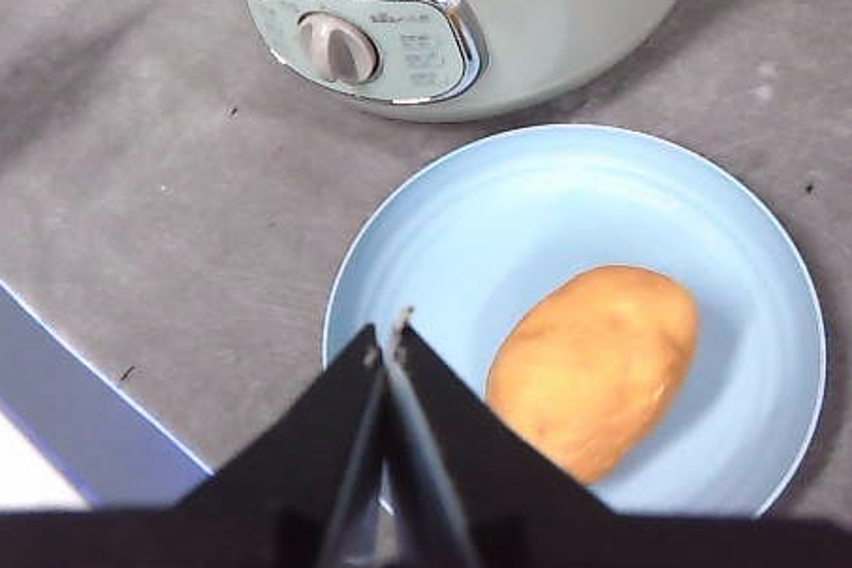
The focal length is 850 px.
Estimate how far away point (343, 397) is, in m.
0.103
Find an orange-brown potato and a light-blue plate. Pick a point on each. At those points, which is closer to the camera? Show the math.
Orange-brown potato: at (587, 373), depth ≈ 29.7 cm
Light-blue plate: at (529, 207), depth ≈ 40.0 cm
Compare the depths: 29.7 < 40.0
Answer: orange-brown potato
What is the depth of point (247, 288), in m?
0.423
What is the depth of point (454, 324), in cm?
38.0
